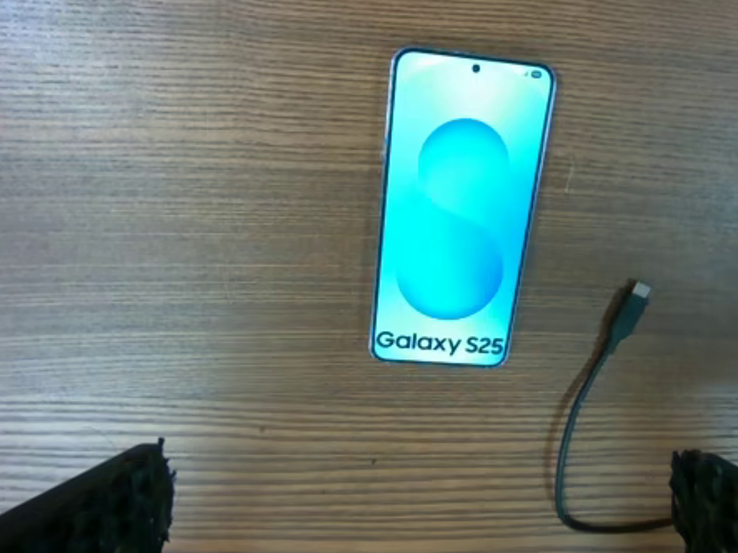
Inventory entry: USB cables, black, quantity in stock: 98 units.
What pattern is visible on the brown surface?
The brown surface has a streaked wood-grain pattern running from side to side.
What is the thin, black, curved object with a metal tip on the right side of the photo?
A charging cable
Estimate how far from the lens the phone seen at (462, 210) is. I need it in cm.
24.4 cm
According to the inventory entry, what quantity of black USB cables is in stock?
98 units
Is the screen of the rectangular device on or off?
On
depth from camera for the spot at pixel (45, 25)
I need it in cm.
22.9 cm
